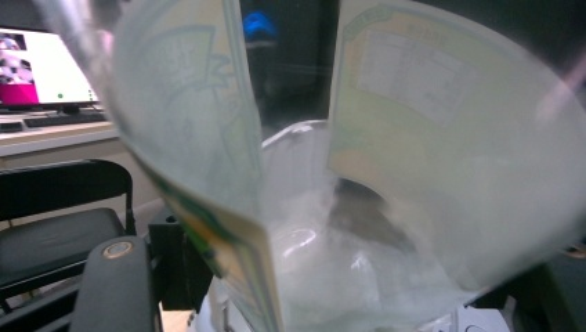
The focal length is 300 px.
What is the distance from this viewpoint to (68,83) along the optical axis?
1.59 metres

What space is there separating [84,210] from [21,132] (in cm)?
44.6

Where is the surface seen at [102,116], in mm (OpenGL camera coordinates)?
(-1044, 271, -1634)

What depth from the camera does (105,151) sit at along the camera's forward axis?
155.2 centimetres

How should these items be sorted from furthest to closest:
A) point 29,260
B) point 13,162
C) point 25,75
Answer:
point 25,75, point 13,162, point 29,260

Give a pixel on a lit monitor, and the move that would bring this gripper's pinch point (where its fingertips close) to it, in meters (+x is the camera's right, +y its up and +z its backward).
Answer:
[43, 71], offset (-1.269, 0.487, -1.388)

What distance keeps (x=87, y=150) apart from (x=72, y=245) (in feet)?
1.91

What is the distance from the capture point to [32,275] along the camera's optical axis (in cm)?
94.7

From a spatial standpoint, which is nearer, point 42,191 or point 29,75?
point 42,191

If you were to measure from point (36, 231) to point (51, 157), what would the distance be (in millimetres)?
376

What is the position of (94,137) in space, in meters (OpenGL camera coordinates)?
(-0.987, 0.142, -1.481)

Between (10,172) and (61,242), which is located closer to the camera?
(10,172)

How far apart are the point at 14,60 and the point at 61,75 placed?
182 millimetres

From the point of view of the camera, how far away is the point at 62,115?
1576mm

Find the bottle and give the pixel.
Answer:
[416,172]

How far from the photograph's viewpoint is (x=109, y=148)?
1567 mm

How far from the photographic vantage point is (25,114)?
1.53 metres

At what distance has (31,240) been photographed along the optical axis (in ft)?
3.64

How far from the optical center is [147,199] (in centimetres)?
187.1
